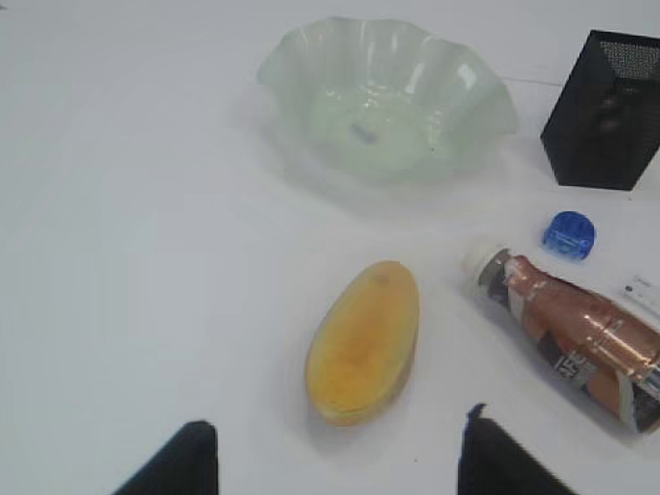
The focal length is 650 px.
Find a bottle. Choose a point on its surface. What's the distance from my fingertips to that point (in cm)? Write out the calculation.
Where the fingertips would meet: pixel (338, 466), depth ≈ 12.0 cm
Bottle: pixel (618, 359), depth ≈ 40.0 cm
Ahead = object depth − fingertip depth = 40.0 − 12.0 = 28.0 cm
Right of the fingertips ≈ 17.7 cm
Down from the fingertips ≈ 0.8 cm
Distance = √(ahead² + right² + down²) = √(28.0² + 17.7² + 0.8²) = 33.1 cm
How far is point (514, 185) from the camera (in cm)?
57.4
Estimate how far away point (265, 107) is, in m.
0.593
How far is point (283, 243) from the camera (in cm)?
48.9
